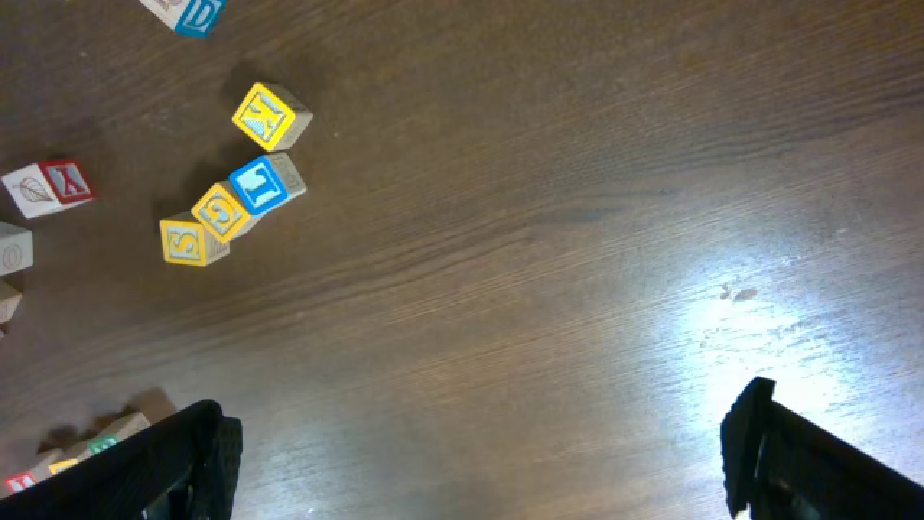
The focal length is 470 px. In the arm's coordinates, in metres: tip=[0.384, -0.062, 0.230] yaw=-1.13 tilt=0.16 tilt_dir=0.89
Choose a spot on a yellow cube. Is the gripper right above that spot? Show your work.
Yellow cube: at (220, 211)
Going straight down, the gripper lands at: (483, 210)
Gap right in the image ≈ -0.172 m
Gap up in the image ≈ 0.001 m
Image right, in the arm's axes = (cos(yaw), sin(yaw)) = (cos(-1.13), sin(-1.13)) = (0.427, -0.904)
Image up, in the arm's axes = (-sin(yaw), cos(yaw)) = (0.904, 0.427)
Move = gap right * image right + gap up * image up = -0.172 * (0.427, -0.904) + 0.001 * (0.904, 0.427) = (-0.073, 0.156) m
New position = tip + move = (0.384, -0.062) + (-0.073, 0.156) = (0.311, 0.094) m
Distance to move = sqrt((-0.073)^2 + 0.156^2) = 0.172 m
Lined up (within 0.02 m)? 0.172 >= 0.02, so no
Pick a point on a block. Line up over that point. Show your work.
Block: at (194, 247)
Going straight down, the gripper lands at: (483, 210)
Gap right in the image ≈ -0.195 m
Gap up in the image ≈ -0.024 m
Image right, in the arm's axes = (cos(yaw), sin(yaw)) = (cos(-1.13), sin(-1.13)) = (0.427, -0.904)
Image up, in the arm's axes = (-sin(yaw), cos(yaw)) = (0.904, 0.427)
Move = gap right * image right + gap up * image up = -0.195 * (0.427, -0.904) + (-0.024) * (0.904, 0.427) = (-0.105, 0.166) m
New position = tip + move = (0.384, -0.062) + (-0.105, 0.166) = (0.279, 0.104) m
Distance to move = sqrt((-0.105)^2 + 0.166^2) = 0.196 m
Lined up already (within 0.02 m)? 0.196 >= 0.02, so no
